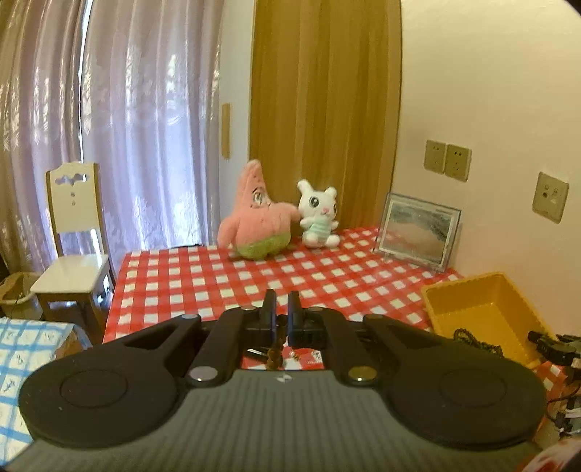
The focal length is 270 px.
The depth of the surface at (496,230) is 20 inches.
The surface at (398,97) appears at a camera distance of 30 inches.
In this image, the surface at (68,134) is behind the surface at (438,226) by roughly 17 inches.
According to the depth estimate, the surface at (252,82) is 24 inches from the camera.
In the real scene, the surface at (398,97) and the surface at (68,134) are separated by 62 inches, point to point.
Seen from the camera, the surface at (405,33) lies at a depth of 26 inches.
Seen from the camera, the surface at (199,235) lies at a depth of 62 inches.
